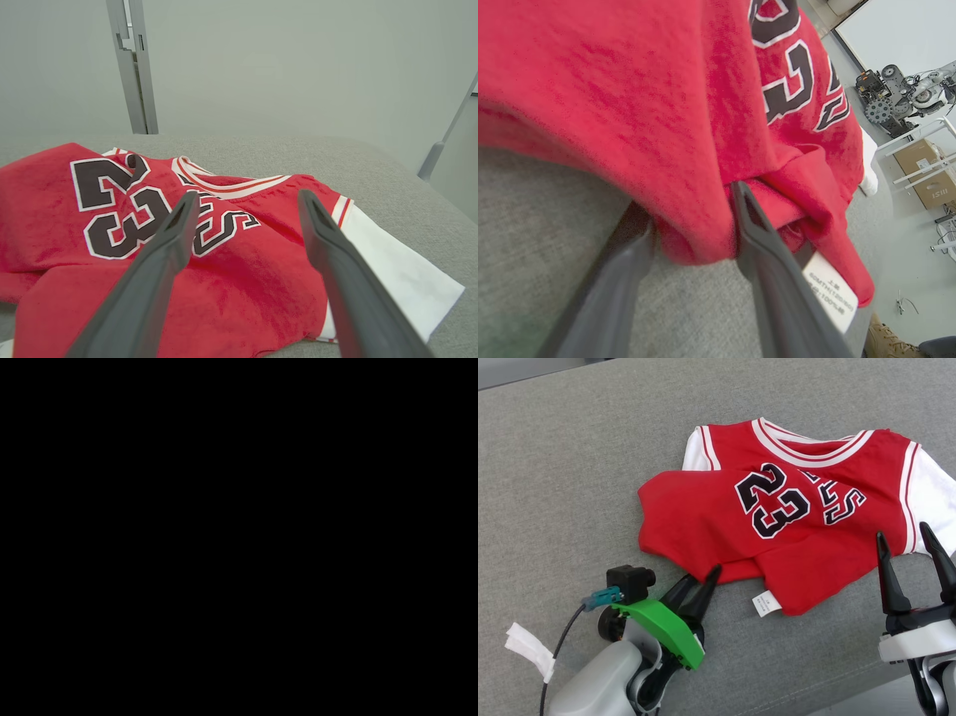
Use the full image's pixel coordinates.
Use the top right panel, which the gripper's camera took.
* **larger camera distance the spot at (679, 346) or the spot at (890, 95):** the spot at (890, 95)
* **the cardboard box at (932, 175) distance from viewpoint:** 248 cm
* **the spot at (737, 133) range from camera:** 11 cm
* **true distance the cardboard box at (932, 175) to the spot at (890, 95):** 74 cm
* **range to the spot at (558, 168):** 9 cm
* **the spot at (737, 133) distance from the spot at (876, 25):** 399 cm
